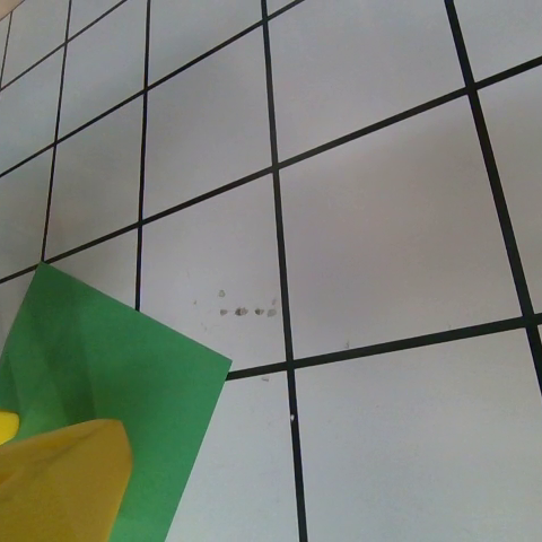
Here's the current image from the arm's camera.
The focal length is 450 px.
jaw tips to the green paper at 82,358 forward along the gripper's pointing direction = 5.8 inches
the green paper at 82,358 L/R of the jaws = left
